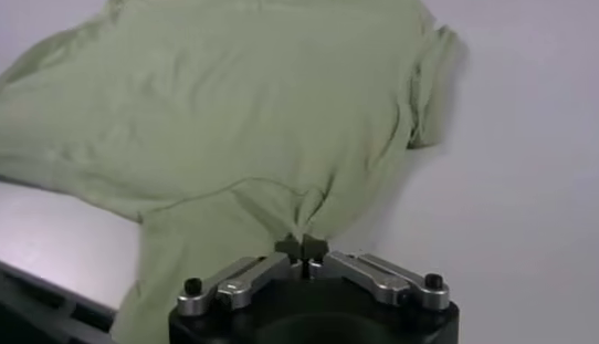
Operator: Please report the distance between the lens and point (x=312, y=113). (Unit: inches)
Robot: 14.9 in
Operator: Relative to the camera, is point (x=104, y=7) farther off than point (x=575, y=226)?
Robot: yes
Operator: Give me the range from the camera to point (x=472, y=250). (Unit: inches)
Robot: 10.4 in
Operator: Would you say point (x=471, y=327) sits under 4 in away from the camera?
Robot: no
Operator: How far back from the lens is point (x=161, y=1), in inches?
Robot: 23.8 in
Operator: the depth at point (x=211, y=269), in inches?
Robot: 10.4 in
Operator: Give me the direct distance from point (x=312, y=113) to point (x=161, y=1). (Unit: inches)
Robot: 15.9 in
